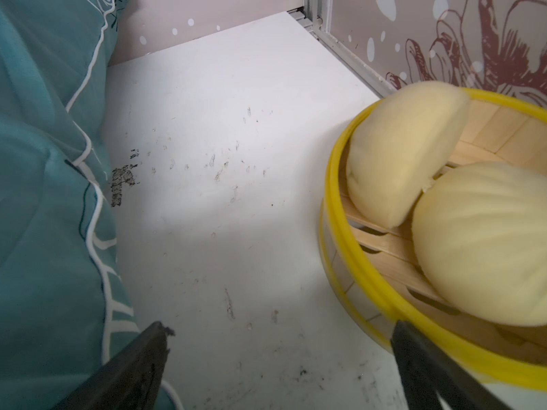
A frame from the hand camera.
the yellow-rimmed bamboo steamer basket at (330, 177) depth (from camera):
135 mm.
point (315, 233) depth (from camera):
184 mm.
point (333, 263) depth (from camera):
148 mm.
point (166, 50) depth (from camera):
351 mm.
